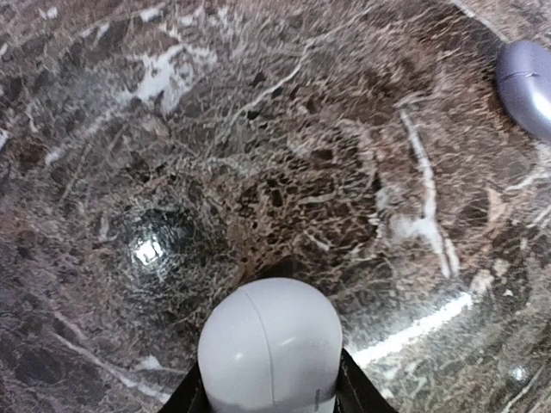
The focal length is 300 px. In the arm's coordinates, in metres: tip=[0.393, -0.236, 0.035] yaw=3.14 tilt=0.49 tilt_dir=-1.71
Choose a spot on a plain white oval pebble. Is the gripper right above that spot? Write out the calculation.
Plain white oval pebble: at (271, 345)
Where the gripper would land: (275, 364)
Offset right in the image ≈ -0.003 m
Offset up in the image ≈ 0.021 m
Image right, in the arm's axes = (cos(yaw), sin(yaw)) = (cos(3.14), sin(3.14)) = (-1.000, 0.002)
Image up, in the arm's axes = (-sin(yaw), cos(yaw)) = (-0.002, -1.000)
Move = offset right × image right + offset up × image up = -0.003 × (-1.000, 0.002) + 0.021 × (-0.002, -1.000) = (0.003, -0.021) m
New position = tip + move = (0.393, -0.236) + (0.003, -0.021) = (0.396, -0.257) m
Distance to move = √(0.003² + (-0.021)²) = 0.021 m
Lined up (within 0.02 m)? 0.021 ≥ 0.02, so no
